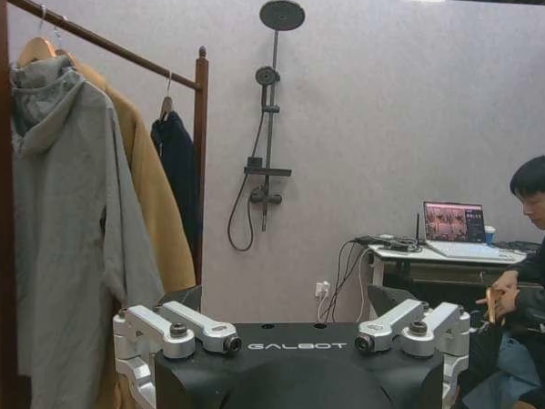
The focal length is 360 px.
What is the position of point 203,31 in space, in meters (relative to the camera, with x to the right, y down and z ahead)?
(-0.409, -1.022, 2.115)

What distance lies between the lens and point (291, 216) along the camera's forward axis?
222.3cm

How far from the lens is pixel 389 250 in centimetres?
182.1

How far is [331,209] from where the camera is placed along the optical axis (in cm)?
222.5

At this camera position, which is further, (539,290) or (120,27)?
(120,27)

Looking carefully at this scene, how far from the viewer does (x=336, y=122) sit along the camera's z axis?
218.1cm

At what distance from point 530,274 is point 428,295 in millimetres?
445

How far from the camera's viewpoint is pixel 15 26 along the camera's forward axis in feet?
6.765

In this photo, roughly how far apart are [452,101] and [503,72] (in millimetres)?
349

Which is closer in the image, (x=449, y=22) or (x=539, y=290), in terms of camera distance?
(x=539, y=290)

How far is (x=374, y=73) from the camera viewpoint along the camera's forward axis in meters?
2.160

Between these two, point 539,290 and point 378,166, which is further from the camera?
point 378,166

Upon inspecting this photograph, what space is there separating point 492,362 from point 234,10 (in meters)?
2.143

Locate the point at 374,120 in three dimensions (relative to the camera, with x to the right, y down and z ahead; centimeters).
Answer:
(61.7, -50.7, 218.5)

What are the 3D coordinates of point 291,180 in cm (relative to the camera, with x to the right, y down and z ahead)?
(11.6, -14.4, 220.4)

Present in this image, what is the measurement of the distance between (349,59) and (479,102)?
2.731 feet

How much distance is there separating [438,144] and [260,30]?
1.271m

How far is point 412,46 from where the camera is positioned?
2.151 meters

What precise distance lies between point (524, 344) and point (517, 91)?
5.320 ft

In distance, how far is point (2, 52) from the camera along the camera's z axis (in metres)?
0.639

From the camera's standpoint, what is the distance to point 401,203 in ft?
7.325
